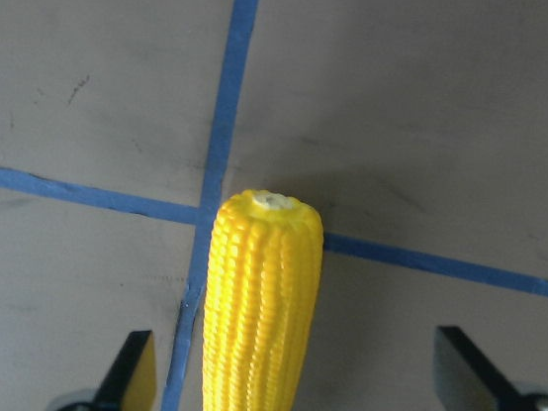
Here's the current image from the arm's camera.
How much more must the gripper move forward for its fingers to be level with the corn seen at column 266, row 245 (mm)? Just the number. 34
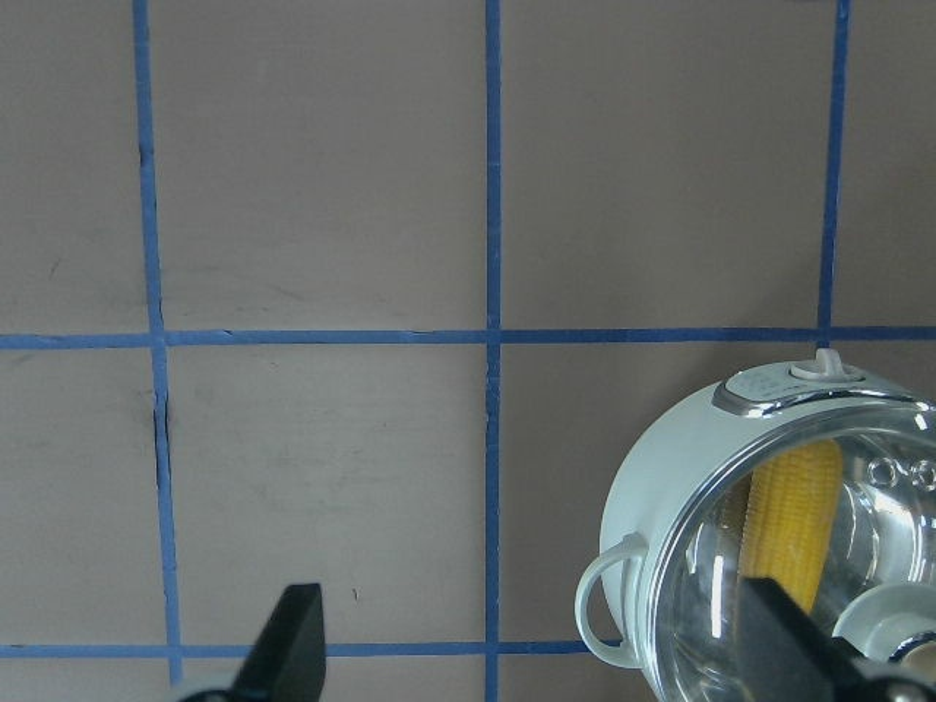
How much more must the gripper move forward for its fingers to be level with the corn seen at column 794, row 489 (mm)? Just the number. 243
